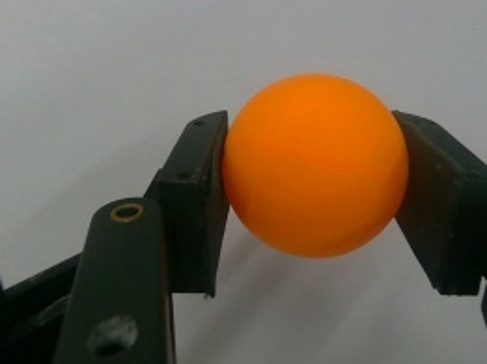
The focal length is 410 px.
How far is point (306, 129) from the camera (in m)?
0.084
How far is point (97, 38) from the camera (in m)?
0.173
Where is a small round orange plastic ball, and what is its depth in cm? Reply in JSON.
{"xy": [314, 154], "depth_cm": 8.2}
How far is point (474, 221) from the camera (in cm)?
7.5
